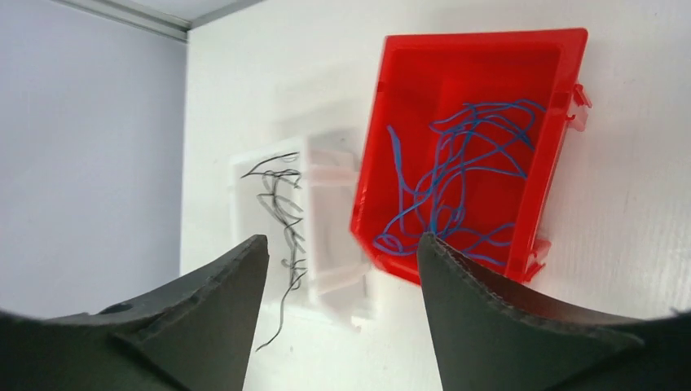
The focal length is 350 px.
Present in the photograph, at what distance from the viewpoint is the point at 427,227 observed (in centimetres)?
29.2

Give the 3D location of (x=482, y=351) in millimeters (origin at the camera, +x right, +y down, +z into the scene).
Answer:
(32, 36, 79)

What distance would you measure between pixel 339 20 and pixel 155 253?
1.679 ft

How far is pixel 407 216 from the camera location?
289 mm

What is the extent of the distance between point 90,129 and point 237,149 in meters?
0.25

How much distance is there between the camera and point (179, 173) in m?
0.63

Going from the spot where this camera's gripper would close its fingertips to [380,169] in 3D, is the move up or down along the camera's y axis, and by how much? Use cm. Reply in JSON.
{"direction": "up", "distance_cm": 3.7}

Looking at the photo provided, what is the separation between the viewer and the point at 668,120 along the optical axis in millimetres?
204

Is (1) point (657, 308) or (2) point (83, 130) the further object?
(2) point (83, 130)

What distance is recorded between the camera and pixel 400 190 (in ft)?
0.91

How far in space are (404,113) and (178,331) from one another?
229 mm

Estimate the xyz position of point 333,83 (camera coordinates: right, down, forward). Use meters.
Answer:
(-0.009, -0.115, 0.365)

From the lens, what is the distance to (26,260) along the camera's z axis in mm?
492

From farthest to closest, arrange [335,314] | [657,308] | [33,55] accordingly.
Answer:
[33,55], [335,314], [657,308]

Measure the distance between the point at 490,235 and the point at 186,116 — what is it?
50.7 centimetres

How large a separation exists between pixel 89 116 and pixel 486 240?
576 mm

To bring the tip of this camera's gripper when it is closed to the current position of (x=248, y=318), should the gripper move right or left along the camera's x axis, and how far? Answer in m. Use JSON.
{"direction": "left", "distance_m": 0.030}

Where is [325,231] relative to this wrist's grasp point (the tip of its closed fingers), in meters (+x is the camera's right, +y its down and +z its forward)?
(-0.013, 0.014, 0.151)

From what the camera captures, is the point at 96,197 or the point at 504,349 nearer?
the point at 504,349

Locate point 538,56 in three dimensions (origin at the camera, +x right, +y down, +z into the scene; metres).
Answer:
(0.109, -0.076, 0.193)

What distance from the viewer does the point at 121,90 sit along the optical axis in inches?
21.85

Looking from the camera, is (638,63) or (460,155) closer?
(638,63)

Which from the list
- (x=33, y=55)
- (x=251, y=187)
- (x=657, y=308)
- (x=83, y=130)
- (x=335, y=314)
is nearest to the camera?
(x=657, y=308)

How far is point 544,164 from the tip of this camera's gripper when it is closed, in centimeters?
11.7

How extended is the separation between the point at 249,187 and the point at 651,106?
0.33m

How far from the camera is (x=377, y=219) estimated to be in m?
0.27
